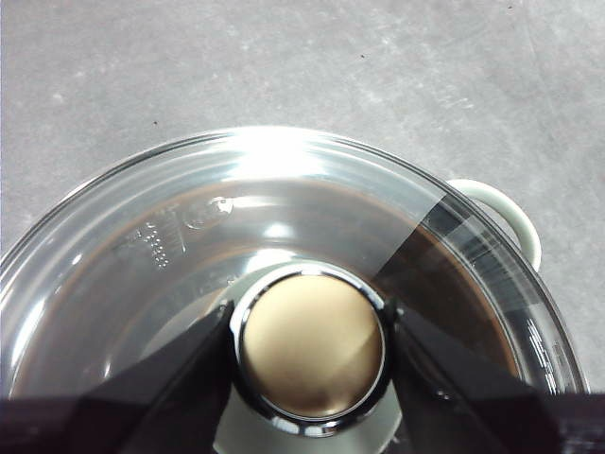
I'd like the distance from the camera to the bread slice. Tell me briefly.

The camera can't see the bread slice from here.

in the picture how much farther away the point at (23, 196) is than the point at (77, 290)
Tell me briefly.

Just about 6.0 inches.

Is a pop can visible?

Nope.

